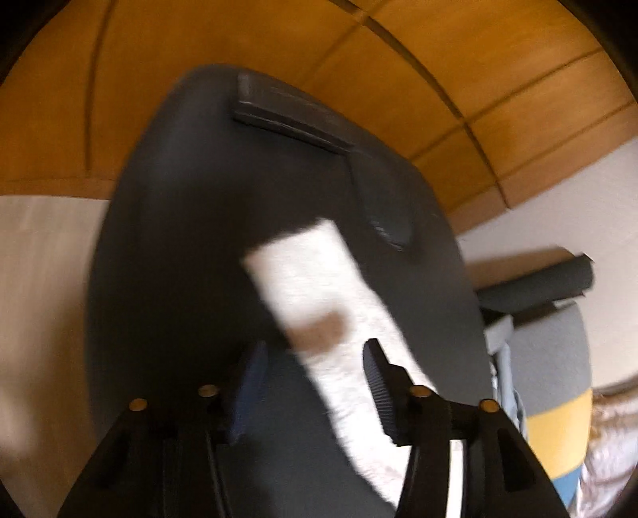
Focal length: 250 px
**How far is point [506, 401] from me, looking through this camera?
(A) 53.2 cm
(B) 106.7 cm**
(A) 53.2 cm

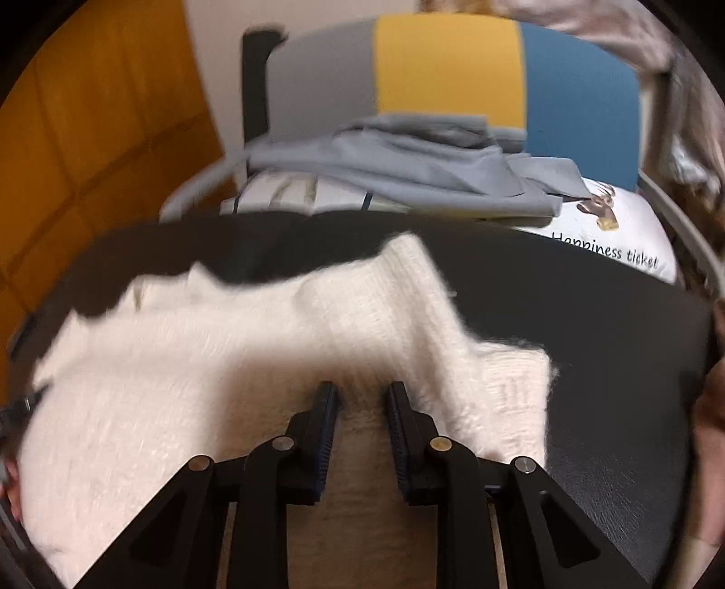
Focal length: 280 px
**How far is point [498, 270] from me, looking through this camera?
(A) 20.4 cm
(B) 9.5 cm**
(A) 20.4 cm

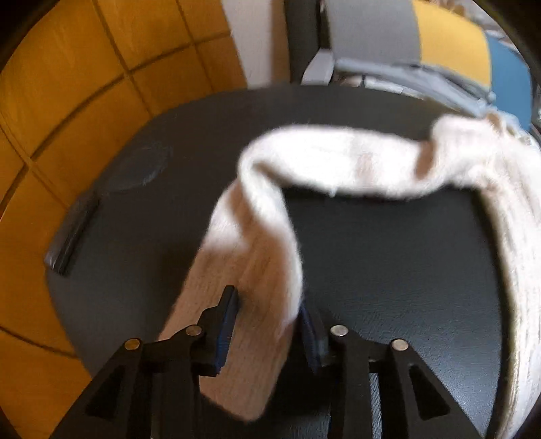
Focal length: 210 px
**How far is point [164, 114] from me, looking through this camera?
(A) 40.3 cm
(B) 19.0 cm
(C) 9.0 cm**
(A) 40.3 cm

